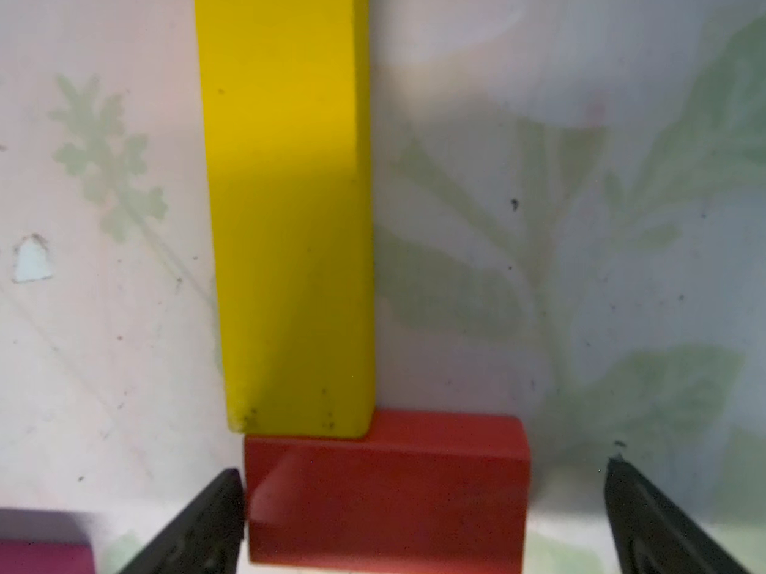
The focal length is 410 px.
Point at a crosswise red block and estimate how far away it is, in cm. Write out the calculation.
Location: (387, 502)
Opposite edges: (246, 483), (528, 500)
Size in the image = √((528 - 246)² + (500 - 483)²) = 283 px
Actual size ≈ 5.9 cm
Depth = focal length · actual size / size in the image = 410 · 5.9 / 283 = 8.5 cm
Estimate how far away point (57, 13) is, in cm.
9.0
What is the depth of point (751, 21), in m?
0.082
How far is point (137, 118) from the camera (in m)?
0.093
